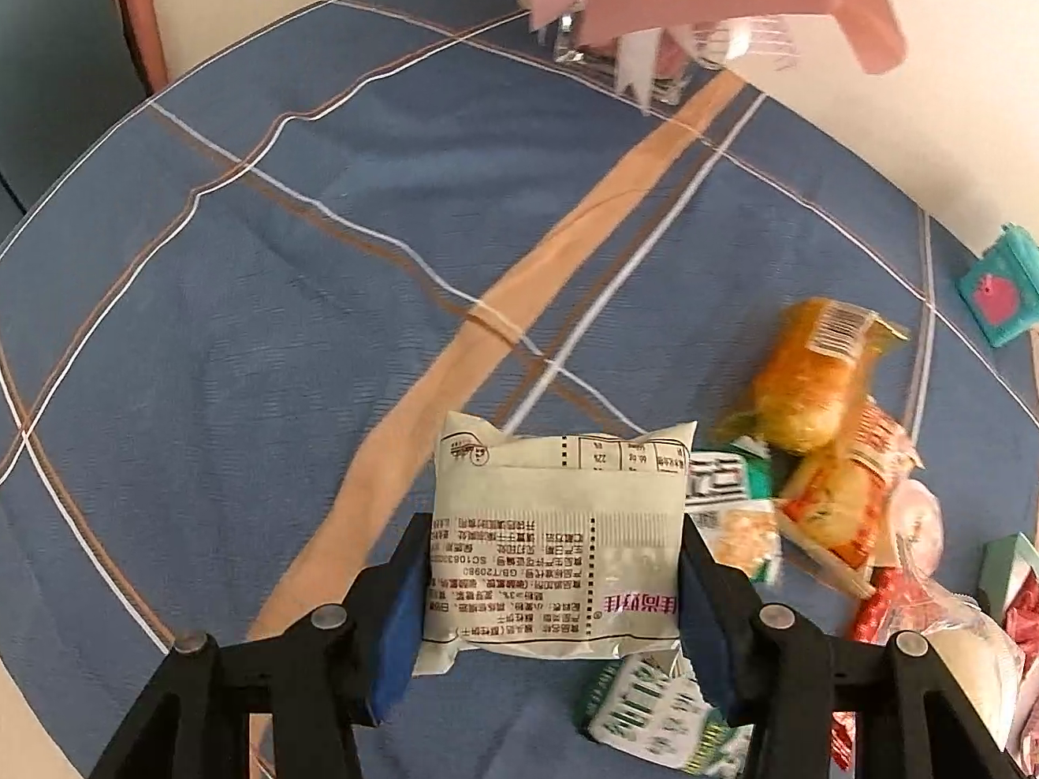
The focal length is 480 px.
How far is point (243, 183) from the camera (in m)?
0.23
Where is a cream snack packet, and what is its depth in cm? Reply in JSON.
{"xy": [556, 536], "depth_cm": 9.7}
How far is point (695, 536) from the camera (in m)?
0.10
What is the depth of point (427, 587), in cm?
9.5
